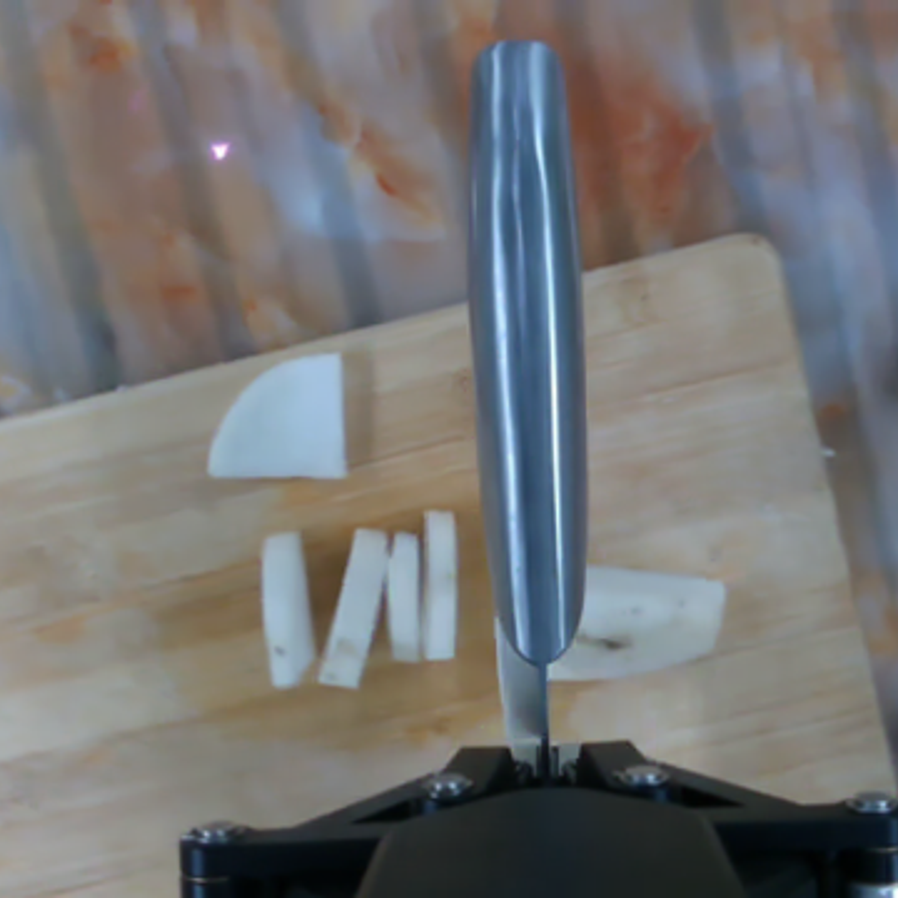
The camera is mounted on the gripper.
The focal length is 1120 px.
### How broad is the thin cut slice near (283, 427) (centimeters)?
3.3 centimeters

